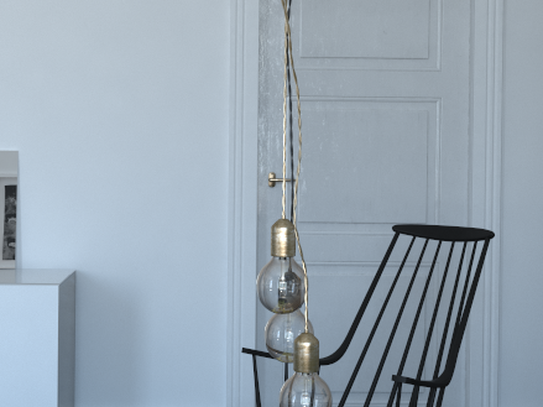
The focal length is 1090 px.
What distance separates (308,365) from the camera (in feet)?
4.91

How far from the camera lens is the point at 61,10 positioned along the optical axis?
15.1 ft

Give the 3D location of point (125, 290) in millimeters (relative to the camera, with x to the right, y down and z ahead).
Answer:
(-628, 371, 4673)

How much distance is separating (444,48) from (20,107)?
1.85 m

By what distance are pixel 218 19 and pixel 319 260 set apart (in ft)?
3.72

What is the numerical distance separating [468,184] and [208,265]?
1.19 m

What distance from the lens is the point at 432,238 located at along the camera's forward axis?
145 inches

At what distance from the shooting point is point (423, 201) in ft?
15.7

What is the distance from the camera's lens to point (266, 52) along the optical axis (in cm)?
472

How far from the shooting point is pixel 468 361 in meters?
4.79

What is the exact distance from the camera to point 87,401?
469 cm

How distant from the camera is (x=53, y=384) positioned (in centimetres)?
411

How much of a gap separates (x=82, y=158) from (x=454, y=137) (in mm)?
1617

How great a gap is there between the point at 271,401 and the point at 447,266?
1.46m

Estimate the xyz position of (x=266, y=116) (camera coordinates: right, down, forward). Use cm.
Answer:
(-2, -38, 473)

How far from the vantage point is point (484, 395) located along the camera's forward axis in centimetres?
477

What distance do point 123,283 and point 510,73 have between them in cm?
190

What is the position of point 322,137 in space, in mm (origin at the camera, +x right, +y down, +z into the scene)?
(219, -287, 4748)
